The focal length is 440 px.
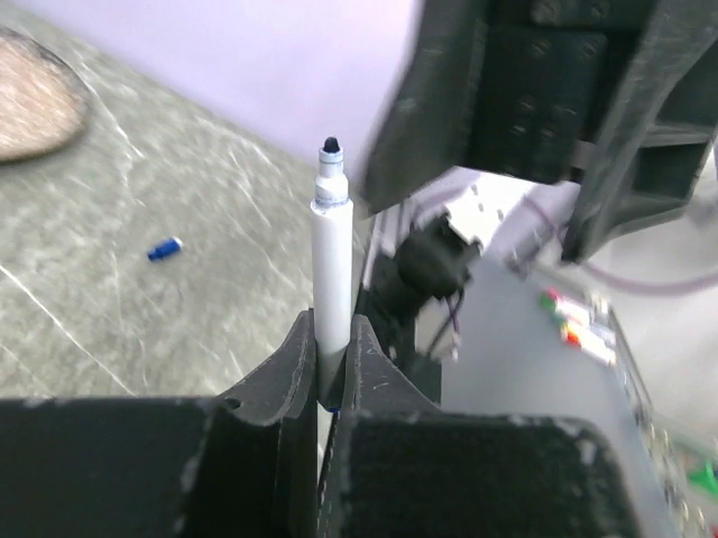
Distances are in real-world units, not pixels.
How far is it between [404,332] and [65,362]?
0.357 metres

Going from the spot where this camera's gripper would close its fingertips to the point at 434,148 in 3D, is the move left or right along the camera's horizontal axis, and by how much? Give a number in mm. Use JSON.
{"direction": "right", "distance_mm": 30}

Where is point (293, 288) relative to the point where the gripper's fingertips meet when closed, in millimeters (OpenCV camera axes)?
(-70, 2, 375)

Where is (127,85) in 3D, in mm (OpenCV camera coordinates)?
(-332, -268, 626)

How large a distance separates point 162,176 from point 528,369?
0.568m

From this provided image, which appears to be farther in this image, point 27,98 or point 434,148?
point 27,98

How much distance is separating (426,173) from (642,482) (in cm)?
68.3

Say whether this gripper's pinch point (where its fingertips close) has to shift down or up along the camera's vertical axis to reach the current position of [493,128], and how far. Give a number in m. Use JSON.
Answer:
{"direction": "up", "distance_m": 0.070}

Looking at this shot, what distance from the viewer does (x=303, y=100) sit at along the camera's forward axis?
0.712 m

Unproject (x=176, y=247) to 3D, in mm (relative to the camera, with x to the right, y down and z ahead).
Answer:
(-193, -26, 467)

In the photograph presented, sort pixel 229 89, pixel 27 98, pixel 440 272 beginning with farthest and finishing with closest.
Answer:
pixel 229 89
pixel 27 98
pixel 440 272

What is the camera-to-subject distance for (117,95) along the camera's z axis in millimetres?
600

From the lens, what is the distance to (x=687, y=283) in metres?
0.942

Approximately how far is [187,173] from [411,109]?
0.518 m

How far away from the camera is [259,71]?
0.690 metres

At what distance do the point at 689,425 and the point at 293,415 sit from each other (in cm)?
154.3

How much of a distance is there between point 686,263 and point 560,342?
16.21 inches

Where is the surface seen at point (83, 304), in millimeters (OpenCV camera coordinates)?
(-243, 29, 387)

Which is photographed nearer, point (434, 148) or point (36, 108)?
point (434, 148)

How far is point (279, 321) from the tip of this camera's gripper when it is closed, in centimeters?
34.5

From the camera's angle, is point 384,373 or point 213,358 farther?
point 213,358

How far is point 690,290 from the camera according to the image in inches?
37.51

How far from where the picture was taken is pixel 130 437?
0.105 feet

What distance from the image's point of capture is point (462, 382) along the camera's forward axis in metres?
0.554

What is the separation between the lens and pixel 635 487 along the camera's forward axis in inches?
23.25

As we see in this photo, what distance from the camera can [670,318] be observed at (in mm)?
1002

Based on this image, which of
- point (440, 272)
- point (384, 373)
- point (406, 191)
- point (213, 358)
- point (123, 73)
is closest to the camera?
point (384, 373)
